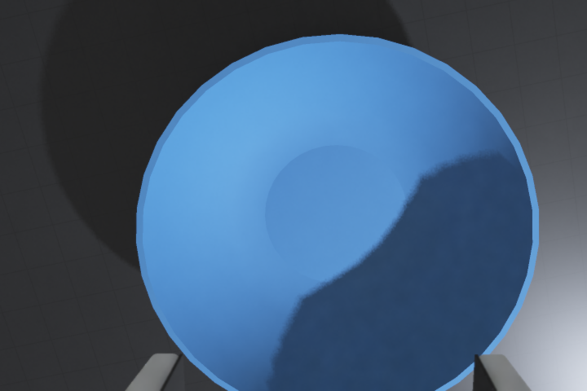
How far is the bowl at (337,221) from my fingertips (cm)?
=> Looks like 18.6 centimeters.
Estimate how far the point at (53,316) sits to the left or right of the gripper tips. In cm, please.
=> Estimate: 15.9 centimeters to the left.
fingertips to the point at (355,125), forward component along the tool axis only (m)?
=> 0.183 meters along the approach axis.
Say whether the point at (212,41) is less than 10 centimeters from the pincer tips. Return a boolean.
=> false
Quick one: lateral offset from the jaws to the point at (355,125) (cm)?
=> I'd say 1.4 centimeters to the right.
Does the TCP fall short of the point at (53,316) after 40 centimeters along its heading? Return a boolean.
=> false
